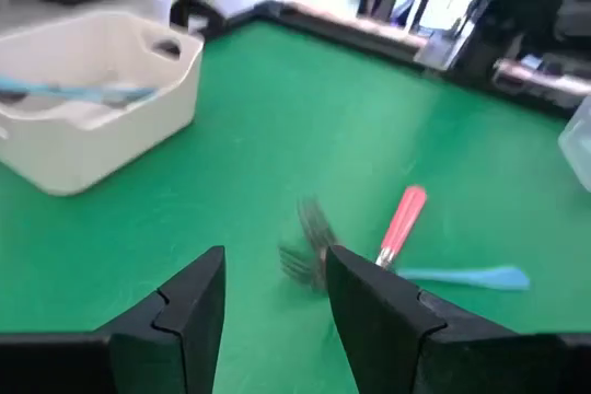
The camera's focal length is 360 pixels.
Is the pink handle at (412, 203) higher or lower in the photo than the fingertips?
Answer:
Higher.
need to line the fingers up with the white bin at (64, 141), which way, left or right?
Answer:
Left.
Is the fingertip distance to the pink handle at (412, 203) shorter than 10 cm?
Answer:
No.
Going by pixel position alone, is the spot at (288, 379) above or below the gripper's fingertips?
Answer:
Below.
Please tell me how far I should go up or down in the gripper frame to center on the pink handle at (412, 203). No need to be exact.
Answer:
5 cm down.
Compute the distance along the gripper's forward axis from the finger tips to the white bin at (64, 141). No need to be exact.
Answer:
Around 16 cm.
